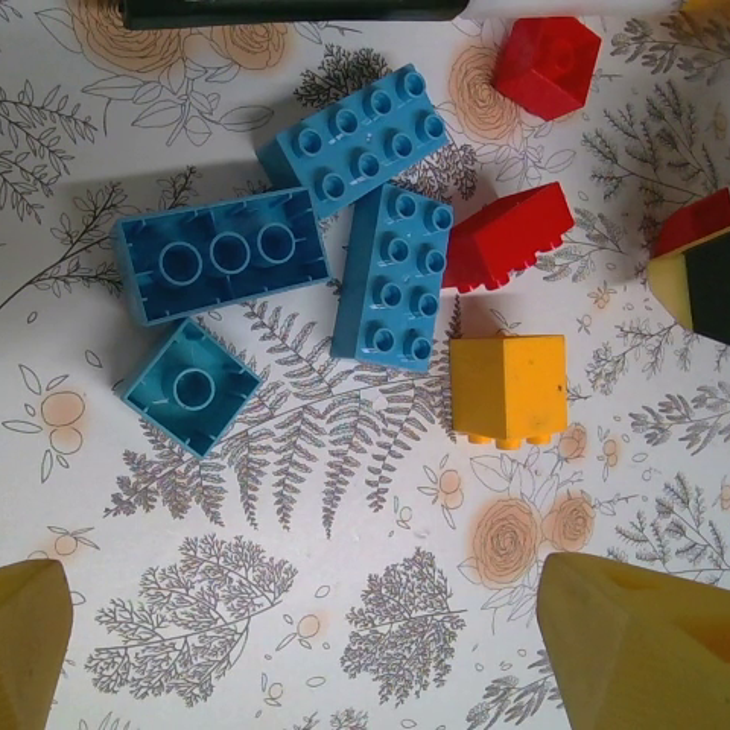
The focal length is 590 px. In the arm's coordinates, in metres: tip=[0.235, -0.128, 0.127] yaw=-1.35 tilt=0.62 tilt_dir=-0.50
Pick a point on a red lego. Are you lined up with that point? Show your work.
Red lego: pixel (510, 238)
Going straight down, the gripper lands at: (155, 471)
Offset right in the image: about 0.125 m
Offset up in the image: about 0.081 m
Image right, in the arm's axes = (cos(yaw), sin(yaw)) = (cos(-1.35), sin(-1.35)) = (0.219, -0.976)
Image up, in the arm's axes = (-sin(yaw), cos(yaw)) = (0.976, 0.219)
Move = offset right * image right + offset up * image up = 0.125 * (0.219, -0.976) + 0.081 * (0.976, 0.219) = (0.106, -0.104) m
Goal = tip + move = (0.235, -0.128) + (0.106, -0.104) = (0.341, -0.232) m
Length of the move = sqrt(0.106^2 + (-0.104)^2) = 0.148 m
Lined up (within 0.02 m)? 0.148 >= 0.02, so no
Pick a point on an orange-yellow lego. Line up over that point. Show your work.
Orange-yellow lego: pixel (508, 390)
Going straight down, the gripper lands at: (155, 471)
Offset right in the image: about 0.124 m
Offset up in the image: about 0.024 m
Image right, in the arm's axes = (cos(yaw), sin(yaw)) = (cos(-1.35), sin(-1.35)) = (0.219, -0.976)
Image up, in the arm's axes = (-sin(yaw), cos(yaw)) = (0.976, 0.219)
Move = offset right * image right + offset up * image up = 0.124 * (0.219, -0.976) + 0.024 * (0.976, 0.219) = (0.051, -0.116) m
Goal = tip + move = (0.235, -0.128) + (0.051, -0.116) = (0.286, -0.244) m
Length of the move = sqrt(0.051^2 + (-0.116)^2) = 0.127 m
Lined up already (within 0.02 m)? 0.127 >= 0.02, so no
